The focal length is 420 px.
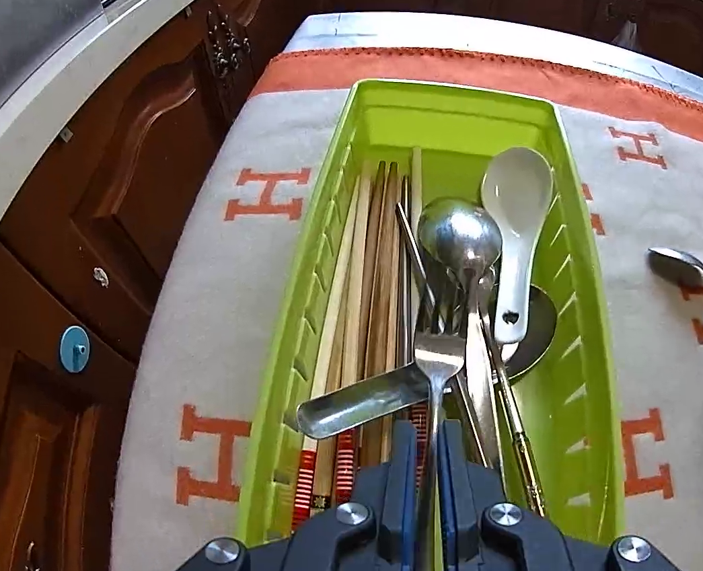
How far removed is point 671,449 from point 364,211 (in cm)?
19.2

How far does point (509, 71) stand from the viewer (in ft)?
1.02

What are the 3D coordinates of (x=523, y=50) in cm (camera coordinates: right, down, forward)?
(16.3, -24.8, 34.8)

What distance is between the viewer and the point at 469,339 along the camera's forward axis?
155 millimetres

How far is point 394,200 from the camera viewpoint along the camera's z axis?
0.21 meters

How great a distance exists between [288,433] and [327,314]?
0.06 metres

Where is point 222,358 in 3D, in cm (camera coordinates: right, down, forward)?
(-6.0, 3.2, 18.3)

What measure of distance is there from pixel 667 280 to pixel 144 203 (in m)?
0.44

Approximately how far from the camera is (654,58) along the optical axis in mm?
695

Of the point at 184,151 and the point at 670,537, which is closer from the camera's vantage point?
the point at 670,537

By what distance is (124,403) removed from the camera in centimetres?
33.5

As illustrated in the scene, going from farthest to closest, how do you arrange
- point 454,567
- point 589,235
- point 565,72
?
point 565,72, point 589,235, point 454,567

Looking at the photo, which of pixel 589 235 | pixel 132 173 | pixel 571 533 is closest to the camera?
pixel 571 533

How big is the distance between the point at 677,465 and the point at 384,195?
201 mm

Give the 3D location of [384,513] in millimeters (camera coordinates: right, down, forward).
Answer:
(6, 47, 76)

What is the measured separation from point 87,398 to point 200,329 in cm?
19.3

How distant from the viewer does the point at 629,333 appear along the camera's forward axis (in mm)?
171

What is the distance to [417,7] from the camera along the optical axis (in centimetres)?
74.9

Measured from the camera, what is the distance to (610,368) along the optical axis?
0.12 meters

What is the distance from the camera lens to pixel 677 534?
113 millimetres

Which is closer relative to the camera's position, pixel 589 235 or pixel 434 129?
pixel 589 235

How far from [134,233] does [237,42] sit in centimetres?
34.5

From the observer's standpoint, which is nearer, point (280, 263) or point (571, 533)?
point (571, 533)
